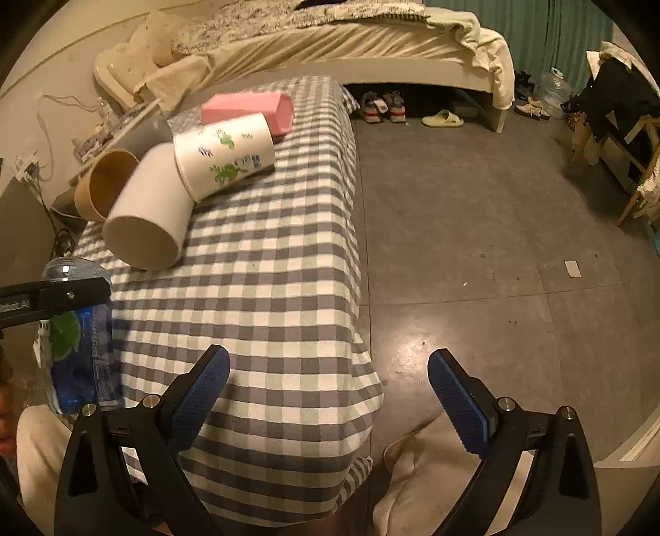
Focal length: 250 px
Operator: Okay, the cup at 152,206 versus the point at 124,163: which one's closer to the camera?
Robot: The cup at 152,206.
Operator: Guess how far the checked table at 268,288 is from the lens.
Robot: Around 159 mm.
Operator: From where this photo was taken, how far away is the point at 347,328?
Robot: Around 147 mm.
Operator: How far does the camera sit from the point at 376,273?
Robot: Around 726 mm.
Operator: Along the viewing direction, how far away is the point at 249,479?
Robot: Around 103 mm.
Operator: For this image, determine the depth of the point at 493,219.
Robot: Around 758 mm.
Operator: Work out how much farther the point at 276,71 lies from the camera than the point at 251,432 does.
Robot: Around 729 mm.
